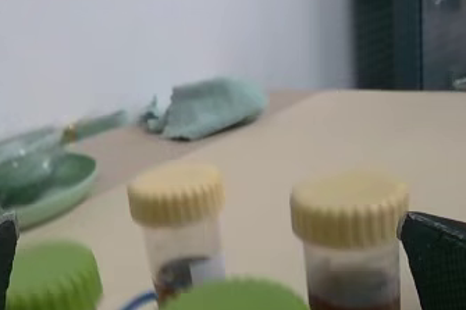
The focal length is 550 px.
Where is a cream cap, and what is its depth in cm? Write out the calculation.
Location: (348, 210)
Edge pixels: (291, 209), (406, 209)
Apparent span = 406 − 291 = 115 px
True span ≈ 3.1 cm
Distance from the camera = focal length × true span / apparent span = 550 × 3.1 / 115 = 14.8 cm
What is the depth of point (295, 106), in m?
0.807
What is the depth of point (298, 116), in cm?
75.9
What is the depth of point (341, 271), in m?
0.156
